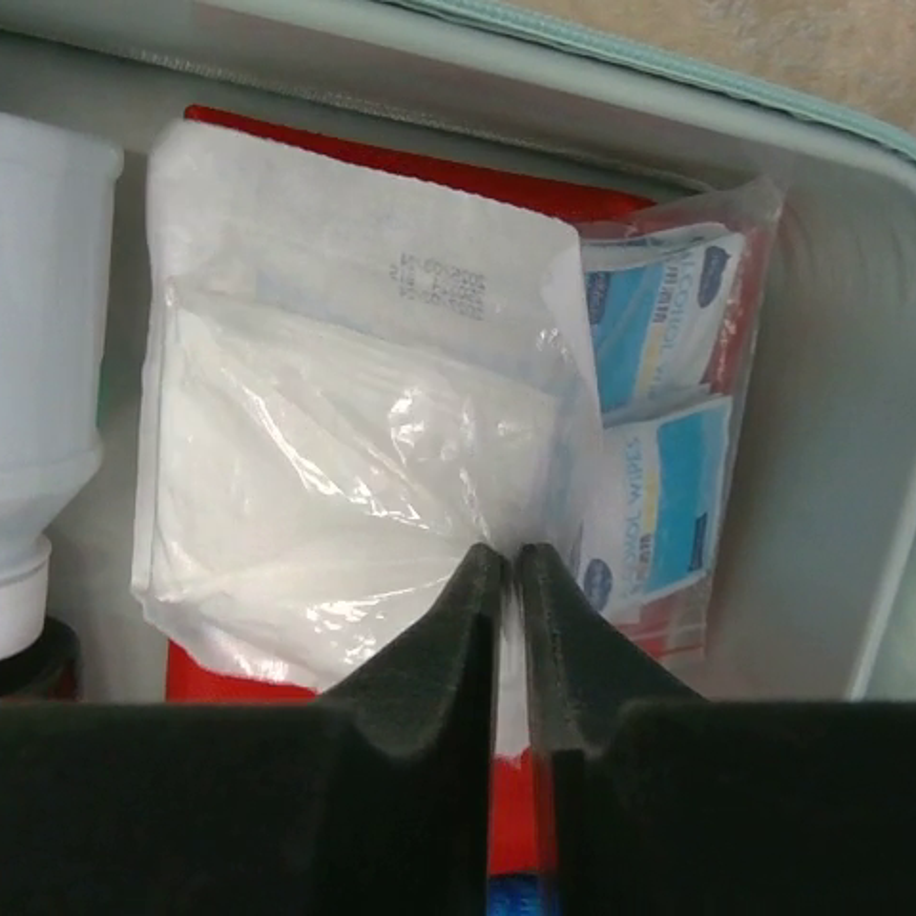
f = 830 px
The white gauze pack at (373, 418) lies roughly 0.037 meters from the fingertips.
